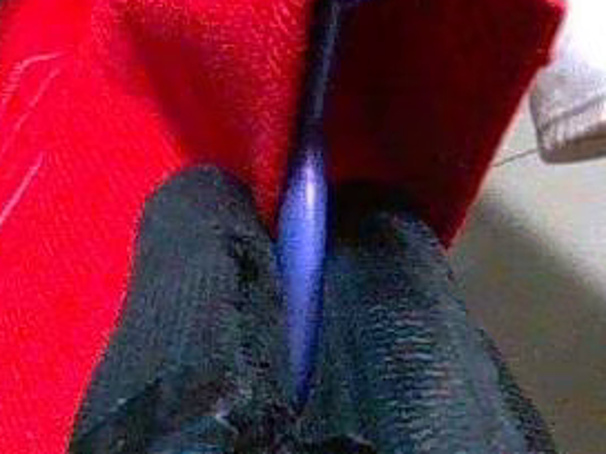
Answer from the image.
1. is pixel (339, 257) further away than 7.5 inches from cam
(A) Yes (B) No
B
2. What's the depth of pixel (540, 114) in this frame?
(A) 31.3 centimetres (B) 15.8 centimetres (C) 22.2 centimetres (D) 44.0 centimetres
D
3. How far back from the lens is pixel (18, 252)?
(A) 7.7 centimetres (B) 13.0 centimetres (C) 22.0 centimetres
B
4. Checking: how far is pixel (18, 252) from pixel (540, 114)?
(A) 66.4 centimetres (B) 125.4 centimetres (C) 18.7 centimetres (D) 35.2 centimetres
D
